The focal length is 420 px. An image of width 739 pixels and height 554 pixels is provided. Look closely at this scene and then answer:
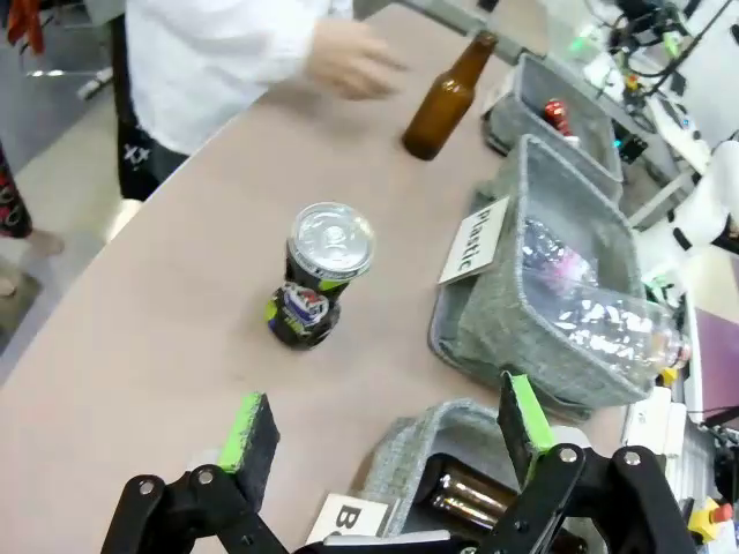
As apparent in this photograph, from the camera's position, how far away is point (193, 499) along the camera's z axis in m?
0.087

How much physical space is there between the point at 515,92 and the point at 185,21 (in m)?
0.471

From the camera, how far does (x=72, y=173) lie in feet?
4.039

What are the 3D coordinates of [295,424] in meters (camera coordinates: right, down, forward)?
(-0.060, 0.114, 0.323)

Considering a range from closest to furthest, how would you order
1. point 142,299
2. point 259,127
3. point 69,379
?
point 69,379 < point 142,299 < point 259,127

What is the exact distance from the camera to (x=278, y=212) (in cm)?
41.7

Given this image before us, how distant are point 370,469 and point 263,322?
0.153m

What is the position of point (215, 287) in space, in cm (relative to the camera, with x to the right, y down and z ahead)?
(-13.7, 0.4, 35.5)

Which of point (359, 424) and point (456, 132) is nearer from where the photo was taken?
point (359, 424)

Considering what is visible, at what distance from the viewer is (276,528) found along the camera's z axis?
0.276 metres

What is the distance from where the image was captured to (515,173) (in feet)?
1.450

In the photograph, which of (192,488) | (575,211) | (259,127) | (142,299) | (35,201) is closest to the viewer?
(192,488)

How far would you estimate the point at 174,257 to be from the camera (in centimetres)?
35.3

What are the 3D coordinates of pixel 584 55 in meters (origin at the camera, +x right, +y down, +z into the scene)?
(1.016, -1.073, 1.591)

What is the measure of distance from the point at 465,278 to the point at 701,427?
60.0cm

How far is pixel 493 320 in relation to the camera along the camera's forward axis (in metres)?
0.340

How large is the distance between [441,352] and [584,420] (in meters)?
0.202

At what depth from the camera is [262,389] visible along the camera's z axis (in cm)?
32.7

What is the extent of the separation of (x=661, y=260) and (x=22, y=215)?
164.9 centimetres

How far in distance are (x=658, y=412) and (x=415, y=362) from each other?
548 millimetres

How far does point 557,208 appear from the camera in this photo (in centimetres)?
53.5

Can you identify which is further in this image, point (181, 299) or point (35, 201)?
point (35, 201)
